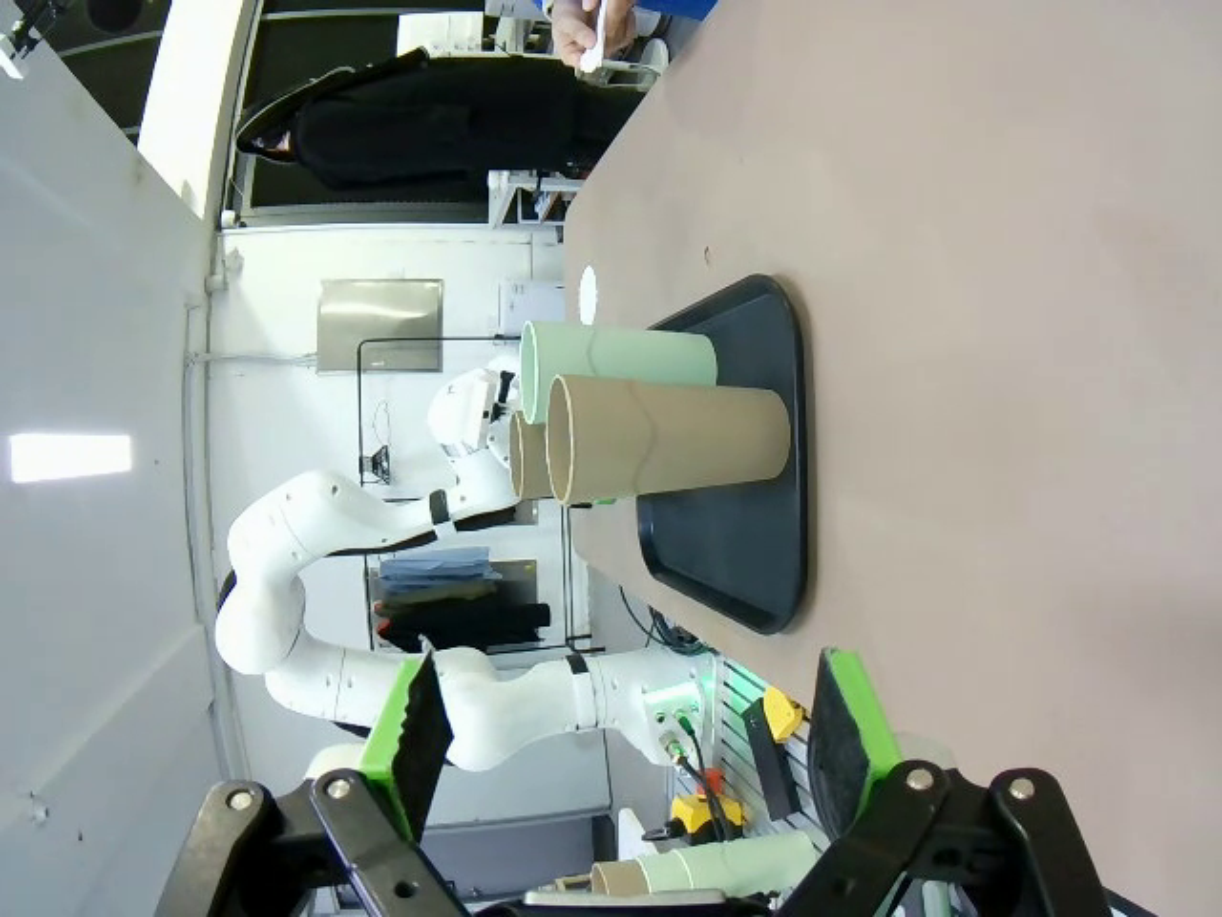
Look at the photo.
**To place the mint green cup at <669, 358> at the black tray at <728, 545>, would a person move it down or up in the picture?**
down

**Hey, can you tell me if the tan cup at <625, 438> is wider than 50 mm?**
yep

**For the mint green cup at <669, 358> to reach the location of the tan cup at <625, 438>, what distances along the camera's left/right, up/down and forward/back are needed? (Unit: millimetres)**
38 left, 75 down and 137 back

